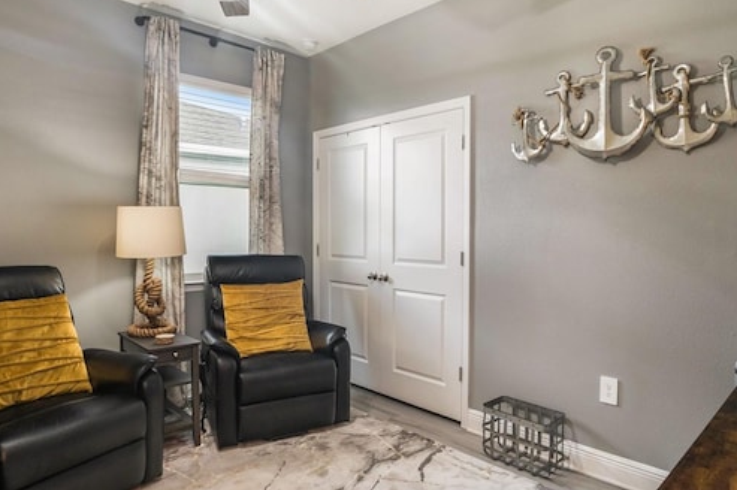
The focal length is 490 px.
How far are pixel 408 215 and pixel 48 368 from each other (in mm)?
2209

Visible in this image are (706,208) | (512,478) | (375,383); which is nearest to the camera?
(706,208)

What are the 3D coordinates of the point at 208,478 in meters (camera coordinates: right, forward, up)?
(-0.79, 2.52, -1.17)

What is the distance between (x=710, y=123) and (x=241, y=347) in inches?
109

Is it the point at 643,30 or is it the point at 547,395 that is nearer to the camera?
the point at 643,30

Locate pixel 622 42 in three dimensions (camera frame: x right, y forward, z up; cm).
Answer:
(126, 231, 101)

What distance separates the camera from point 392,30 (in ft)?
11.6

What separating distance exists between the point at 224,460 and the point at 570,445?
1853 mm

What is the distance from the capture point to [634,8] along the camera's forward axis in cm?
227

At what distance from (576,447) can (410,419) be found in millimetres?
1117

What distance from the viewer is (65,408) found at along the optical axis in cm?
218

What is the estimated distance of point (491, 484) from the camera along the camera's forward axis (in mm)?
2387

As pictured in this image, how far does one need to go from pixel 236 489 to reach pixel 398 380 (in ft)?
4.77

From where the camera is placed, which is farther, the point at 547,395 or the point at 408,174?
the point at 408,174

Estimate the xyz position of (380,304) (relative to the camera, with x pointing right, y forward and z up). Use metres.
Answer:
(0.10, 3.70, -0.45)

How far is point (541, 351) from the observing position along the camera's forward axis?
2.69m

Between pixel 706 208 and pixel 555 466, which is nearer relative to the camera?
pixel 706 208

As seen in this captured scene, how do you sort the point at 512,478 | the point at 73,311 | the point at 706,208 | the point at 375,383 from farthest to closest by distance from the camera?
1. the point at 375,383
2. the point at 73,311
3. the point at 512,478
4. the point at 706,208

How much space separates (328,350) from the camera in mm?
3126

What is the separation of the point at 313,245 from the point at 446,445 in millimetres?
2085

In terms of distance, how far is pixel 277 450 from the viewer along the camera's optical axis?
2804mm

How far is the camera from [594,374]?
2.47 m

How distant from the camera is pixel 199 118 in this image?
377 cm
